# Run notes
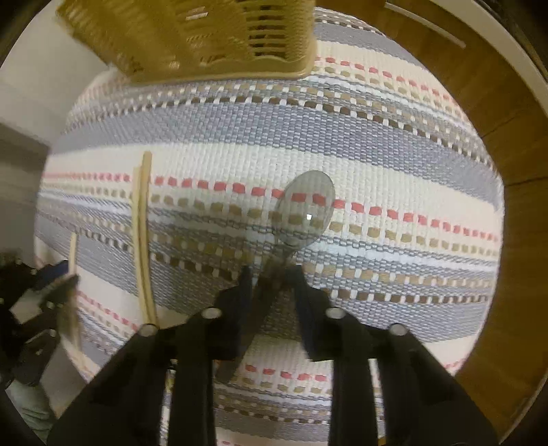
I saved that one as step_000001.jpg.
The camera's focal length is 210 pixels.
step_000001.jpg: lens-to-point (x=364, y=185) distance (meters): 0.130
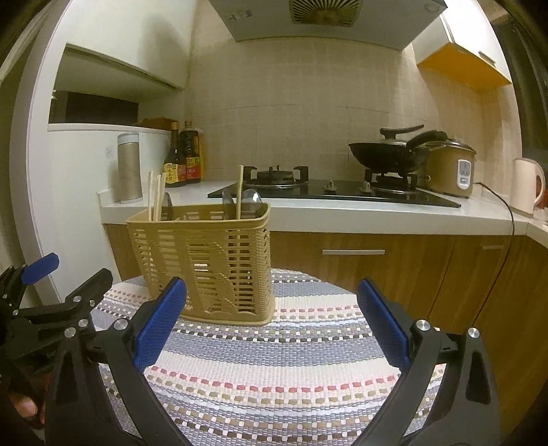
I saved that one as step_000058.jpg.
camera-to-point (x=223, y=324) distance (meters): 0.255
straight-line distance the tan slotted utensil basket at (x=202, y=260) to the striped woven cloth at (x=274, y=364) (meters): 0.142
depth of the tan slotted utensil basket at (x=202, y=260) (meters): 0.225
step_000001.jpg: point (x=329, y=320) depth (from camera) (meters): 0.076
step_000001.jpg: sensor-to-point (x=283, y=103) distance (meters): 0.137
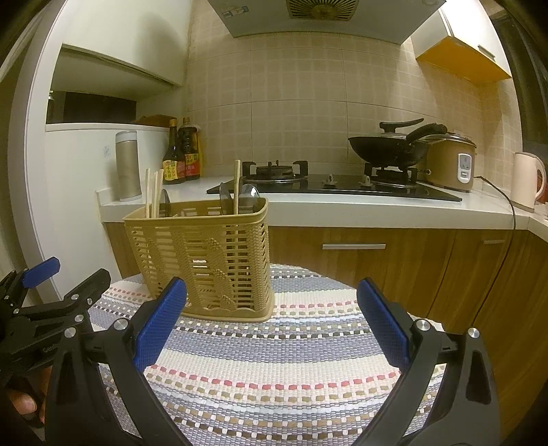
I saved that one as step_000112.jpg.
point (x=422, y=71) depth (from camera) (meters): 0.685
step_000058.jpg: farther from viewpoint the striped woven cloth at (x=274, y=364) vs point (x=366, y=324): point (x=366, y=324)
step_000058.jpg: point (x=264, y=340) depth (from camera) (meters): 0.230
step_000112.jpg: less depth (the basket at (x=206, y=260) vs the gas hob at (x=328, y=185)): basket
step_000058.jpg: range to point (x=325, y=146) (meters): 0.915
